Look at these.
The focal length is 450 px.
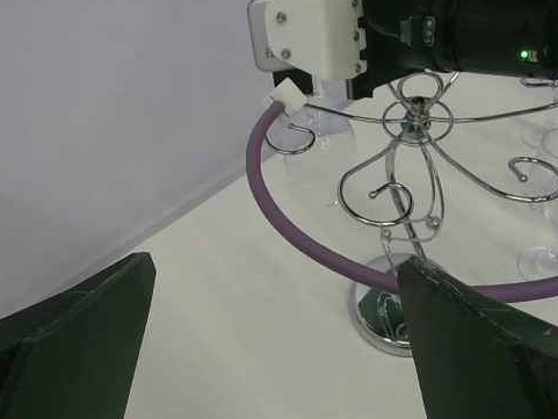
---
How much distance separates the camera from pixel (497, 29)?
24.2 centimetres
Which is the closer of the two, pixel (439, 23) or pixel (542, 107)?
Pixel (439, 23)
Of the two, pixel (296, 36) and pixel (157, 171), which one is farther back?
Pixel (157, 171)
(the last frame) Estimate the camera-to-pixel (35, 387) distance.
7.8 centimetres
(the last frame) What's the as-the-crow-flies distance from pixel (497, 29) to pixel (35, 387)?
26.1 centimetres
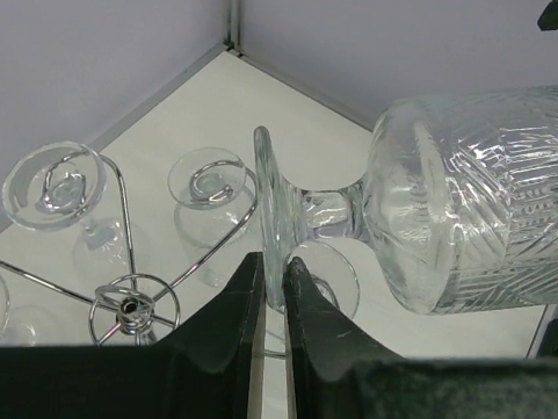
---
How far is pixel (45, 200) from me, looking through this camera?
30.1 centimetres
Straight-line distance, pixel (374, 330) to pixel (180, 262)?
28.6 centimetres
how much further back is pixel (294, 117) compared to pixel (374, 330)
19.4 centimetres
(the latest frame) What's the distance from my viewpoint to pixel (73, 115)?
68.5 centimetres
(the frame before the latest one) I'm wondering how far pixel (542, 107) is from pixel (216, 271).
62.1 centimetres
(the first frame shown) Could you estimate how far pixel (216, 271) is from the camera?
70.2 centimetres
